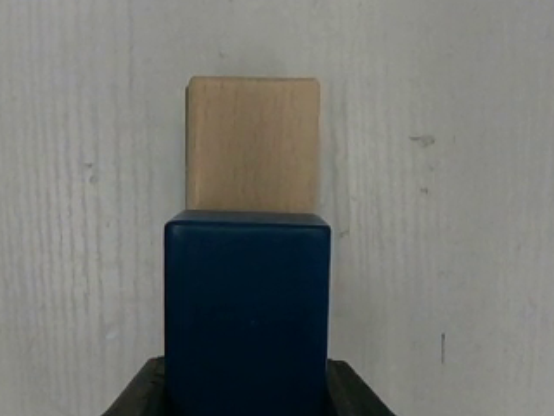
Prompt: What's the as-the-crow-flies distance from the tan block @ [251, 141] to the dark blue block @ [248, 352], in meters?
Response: 0.05 metres.

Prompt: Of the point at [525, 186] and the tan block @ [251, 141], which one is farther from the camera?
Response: The point at [525, 186].

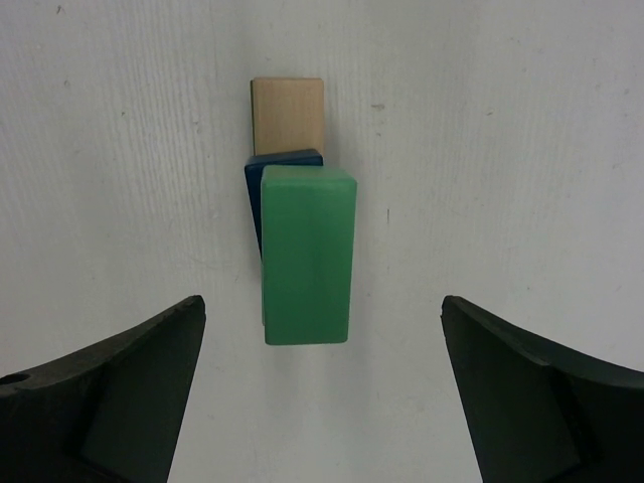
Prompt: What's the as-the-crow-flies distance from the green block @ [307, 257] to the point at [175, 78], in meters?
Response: 0.13 metres.

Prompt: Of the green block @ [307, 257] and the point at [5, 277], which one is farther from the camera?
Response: The point at [5, 277].

